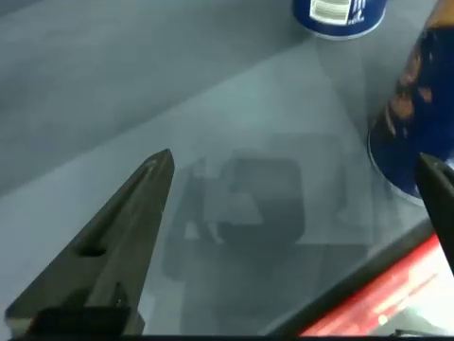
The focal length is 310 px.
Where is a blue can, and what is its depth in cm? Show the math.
Pixel: (339, 19)
Edge pixels: (297, 19), (381, 19)
Apparent span = 381 - 297 = 84 px
Actual span ≈ 5.8 cm
Distance from the camera = focal length · actual span / apparent span = 310 · 5.8 / 84 = 21.4 cm
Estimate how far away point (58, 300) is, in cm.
6.6
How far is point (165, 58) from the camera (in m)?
0.221
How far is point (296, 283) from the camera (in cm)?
15.2
